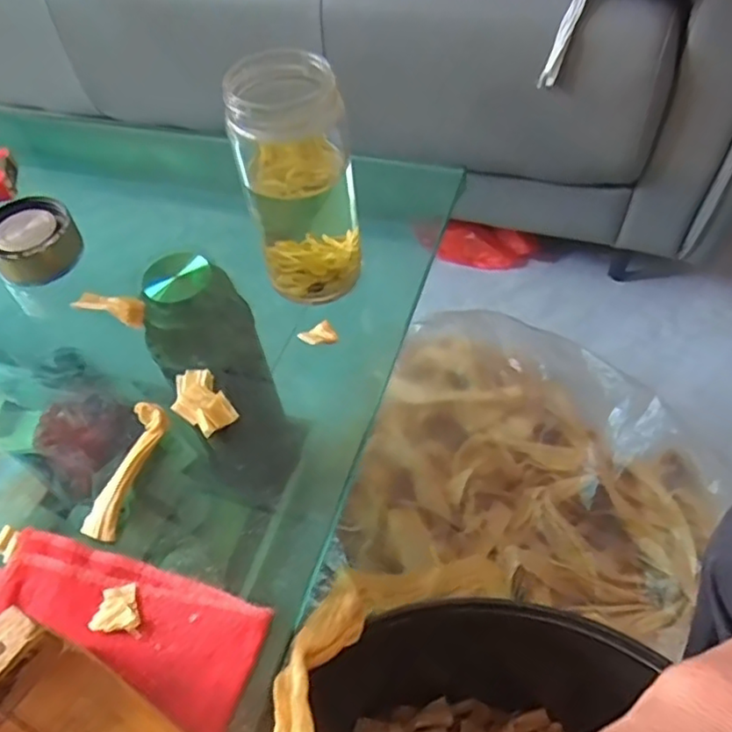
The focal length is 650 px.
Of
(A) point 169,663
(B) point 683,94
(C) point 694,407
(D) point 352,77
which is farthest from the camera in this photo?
(C) point 694,407

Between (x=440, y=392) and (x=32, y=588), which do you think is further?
(x=440, y=392)

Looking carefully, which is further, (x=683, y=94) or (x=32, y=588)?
(x=683, y=94)

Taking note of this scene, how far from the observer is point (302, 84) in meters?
0.368

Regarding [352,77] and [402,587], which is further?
[352,77]

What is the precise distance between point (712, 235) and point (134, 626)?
133.9 centimetres

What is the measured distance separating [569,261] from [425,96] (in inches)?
14.89

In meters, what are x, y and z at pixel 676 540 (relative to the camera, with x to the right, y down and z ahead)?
(0.346, 0.194, 0.721)

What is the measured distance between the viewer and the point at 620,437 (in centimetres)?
74.5

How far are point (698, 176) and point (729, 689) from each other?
2.472 ft

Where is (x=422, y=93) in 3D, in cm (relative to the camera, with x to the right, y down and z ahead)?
(7.1, -34.4, 81.6)

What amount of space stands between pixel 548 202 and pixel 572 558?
1.581ft

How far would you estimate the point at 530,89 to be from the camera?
0.744m

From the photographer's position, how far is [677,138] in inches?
30.10

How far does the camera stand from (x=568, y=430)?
0.801 m

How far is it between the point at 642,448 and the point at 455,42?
51.3 cm

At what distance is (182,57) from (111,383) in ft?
1.561

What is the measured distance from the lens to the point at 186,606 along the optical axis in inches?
13.14

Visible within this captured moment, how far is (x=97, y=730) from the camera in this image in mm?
287

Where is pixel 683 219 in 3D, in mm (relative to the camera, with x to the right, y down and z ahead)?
(426, -196, 869)

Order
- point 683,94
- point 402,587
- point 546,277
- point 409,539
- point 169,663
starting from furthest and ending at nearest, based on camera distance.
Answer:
point 546,277 > point 683,94 > point 409,539 > point 402,587 > point 169,663

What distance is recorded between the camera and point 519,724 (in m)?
0.505

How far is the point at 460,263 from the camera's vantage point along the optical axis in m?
1.071
